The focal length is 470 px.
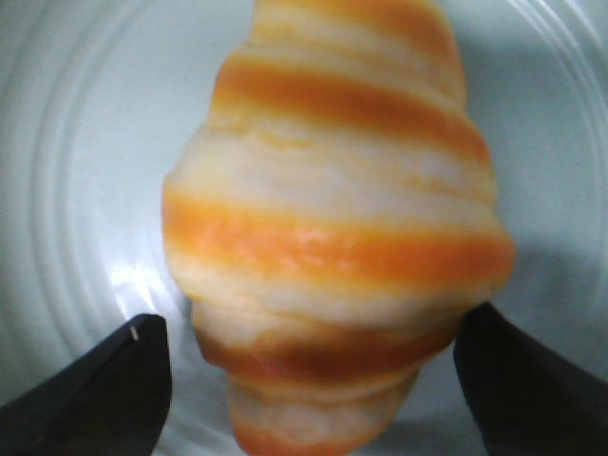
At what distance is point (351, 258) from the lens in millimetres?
87

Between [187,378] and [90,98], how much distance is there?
0.279ft

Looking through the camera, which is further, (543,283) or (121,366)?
(543,283)

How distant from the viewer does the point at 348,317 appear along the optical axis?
0.297 feet

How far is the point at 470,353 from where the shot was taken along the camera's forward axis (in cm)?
10.6

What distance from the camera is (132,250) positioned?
0.137 m

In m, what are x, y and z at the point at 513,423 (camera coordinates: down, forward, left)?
(0.039, 0.089, -0.040)

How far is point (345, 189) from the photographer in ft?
0.288

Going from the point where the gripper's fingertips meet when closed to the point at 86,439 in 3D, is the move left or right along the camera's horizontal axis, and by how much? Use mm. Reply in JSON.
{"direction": "left", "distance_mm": 38}

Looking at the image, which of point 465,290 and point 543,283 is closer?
point 465,290

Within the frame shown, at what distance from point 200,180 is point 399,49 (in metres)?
0.049

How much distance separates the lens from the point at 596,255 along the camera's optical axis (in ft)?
0.423

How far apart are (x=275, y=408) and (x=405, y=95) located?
7.1cm

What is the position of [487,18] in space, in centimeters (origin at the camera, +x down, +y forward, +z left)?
(-5.5, 13.2, -5.2)

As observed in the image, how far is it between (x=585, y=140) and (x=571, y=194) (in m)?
0.015

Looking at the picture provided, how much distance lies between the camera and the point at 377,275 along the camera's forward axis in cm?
8.7

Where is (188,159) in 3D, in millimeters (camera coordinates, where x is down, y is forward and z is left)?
(-13, 104, 25)

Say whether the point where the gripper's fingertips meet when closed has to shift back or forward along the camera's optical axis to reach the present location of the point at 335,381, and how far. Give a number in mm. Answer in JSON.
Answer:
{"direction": "back", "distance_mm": 21}

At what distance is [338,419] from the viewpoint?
0.336 ft

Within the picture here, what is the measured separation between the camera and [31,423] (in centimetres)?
7.0

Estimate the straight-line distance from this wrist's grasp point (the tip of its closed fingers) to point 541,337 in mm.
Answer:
65

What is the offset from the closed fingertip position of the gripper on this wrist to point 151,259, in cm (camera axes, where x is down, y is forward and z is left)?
(-2.0, 2.0, 4.7)

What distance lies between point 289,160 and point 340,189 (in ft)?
0.039

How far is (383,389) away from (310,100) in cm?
6.4
